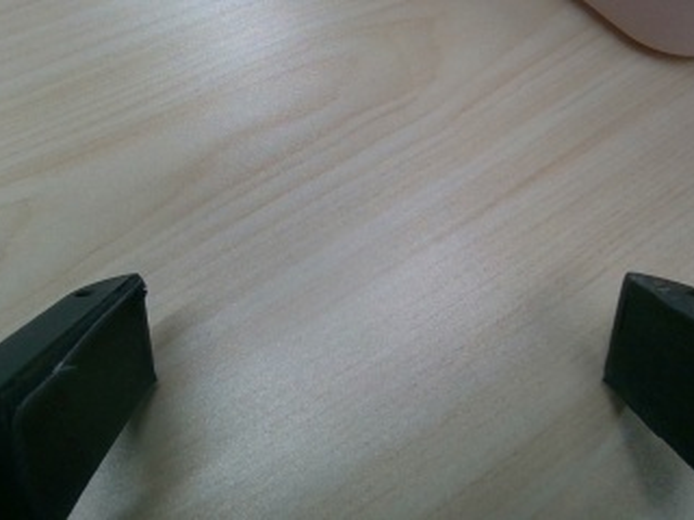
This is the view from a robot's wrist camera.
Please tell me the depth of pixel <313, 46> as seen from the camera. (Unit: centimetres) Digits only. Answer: 14.2
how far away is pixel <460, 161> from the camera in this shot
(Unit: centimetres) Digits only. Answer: 12.4
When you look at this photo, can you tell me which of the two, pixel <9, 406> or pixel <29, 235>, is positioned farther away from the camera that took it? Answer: pixel <29, 235>
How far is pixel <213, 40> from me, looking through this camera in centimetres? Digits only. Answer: 14.3
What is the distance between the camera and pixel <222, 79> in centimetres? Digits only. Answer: 13.5
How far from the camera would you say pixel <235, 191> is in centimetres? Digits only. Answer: 11.8
